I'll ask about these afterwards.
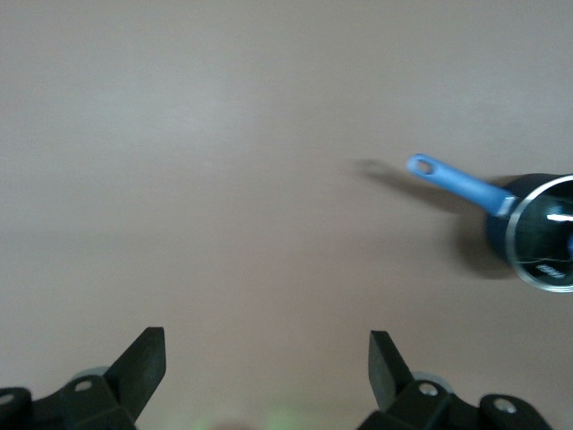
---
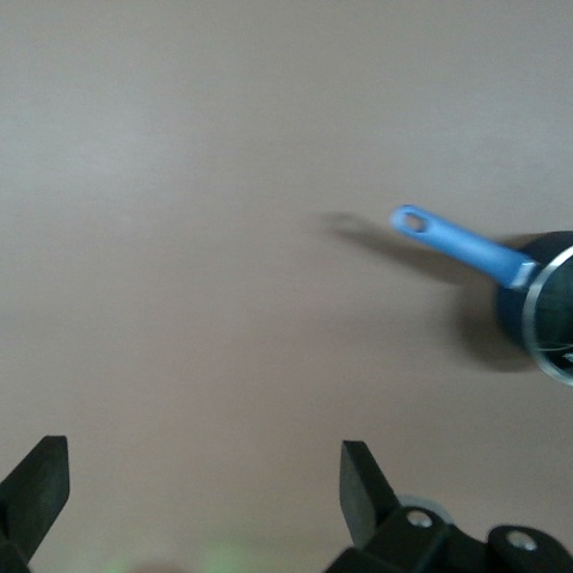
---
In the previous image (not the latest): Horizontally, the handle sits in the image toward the right.
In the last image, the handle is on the right.
